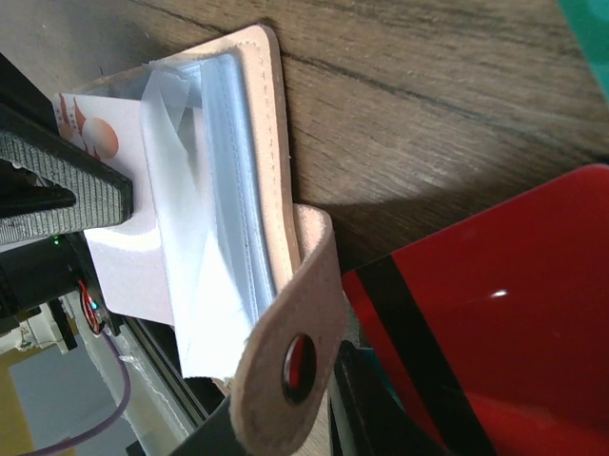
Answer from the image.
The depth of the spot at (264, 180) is 8.8 cm.
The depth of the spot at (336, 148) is 7.8 cm.
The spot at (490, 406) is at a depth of 6.8 cm.
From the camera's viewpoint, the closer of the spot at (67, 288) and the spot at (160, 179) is the spot at (160, 179).
